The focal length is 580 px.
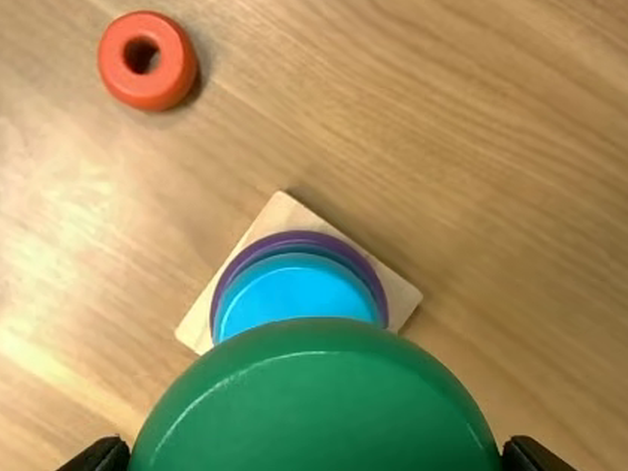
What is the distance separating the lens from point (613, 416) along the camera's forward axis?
29.6 centimetres

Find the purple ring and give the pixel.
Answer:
(242, 259)

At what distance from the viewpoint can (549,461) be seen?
80 millimetres

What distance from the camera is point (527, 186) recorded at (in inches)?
11.36

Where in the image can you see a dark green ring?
(220, 458)

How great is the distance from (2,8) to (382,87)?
18.3cm

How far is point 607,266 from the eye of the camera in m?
0.292

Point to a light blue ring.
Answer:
[301,289]

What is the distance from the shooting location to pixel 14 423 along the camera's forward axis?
282 millimetres

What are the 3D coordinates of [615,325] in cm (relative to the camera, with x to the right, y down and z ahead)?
(15.4, 4.6, 29.4)

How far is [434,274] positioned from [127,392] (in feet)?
0.534

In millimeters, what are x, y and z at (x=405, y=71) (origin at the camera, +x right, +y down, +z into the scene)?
(44, -79, 284)

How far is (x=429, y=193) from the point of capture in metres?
0.287

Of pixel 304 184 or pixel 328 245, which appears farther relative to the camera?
pixel 304 184

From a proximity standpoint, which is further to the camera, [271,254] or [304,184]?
[304,184]

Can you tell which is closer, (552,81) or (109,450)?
(109,450)

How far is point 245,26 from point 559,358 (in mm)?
227

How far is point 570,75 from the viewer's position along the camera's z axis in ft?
0.942

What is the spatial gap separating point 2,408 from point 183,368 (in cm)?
9.2

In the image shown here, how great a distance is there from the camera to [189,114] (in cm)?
28.0
